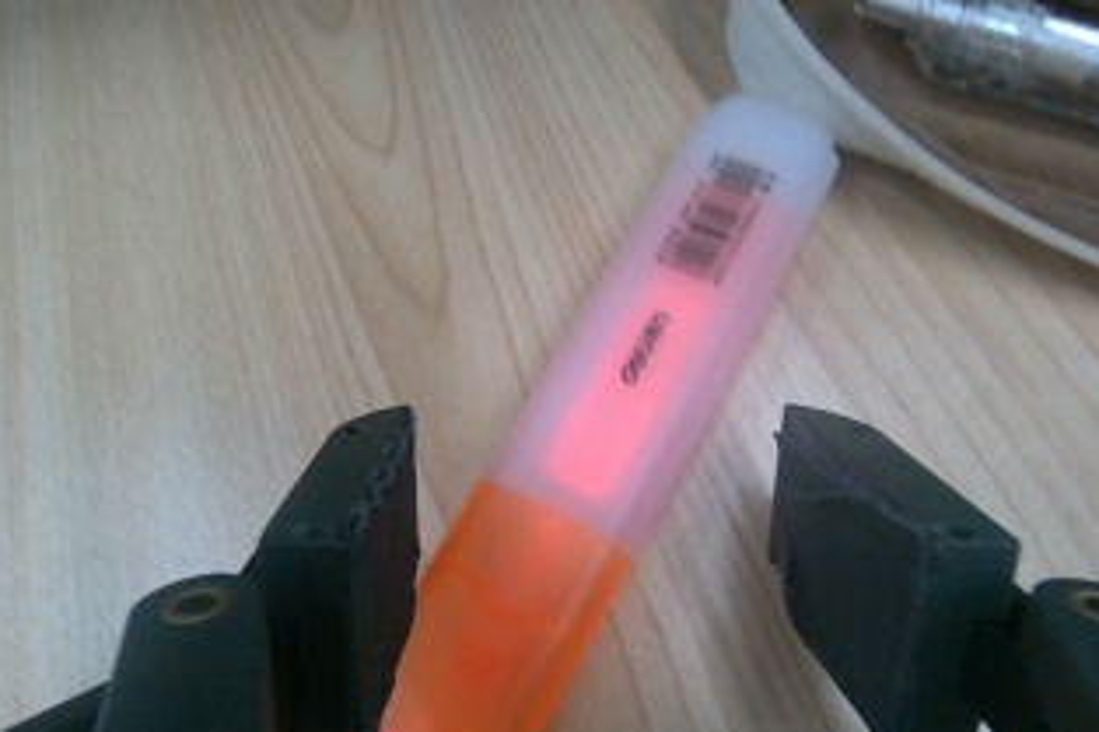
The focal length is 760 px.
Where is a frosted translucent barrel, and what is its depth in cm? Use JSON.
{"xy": [614, 460], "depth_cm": 10.4}
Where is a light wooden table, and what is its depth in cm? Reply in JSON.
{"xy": [145, 229], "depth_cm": 15.1}
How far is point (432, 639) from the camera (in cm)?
9.9
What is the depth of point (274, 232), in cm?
14.7
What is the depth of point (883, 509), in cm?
7.0
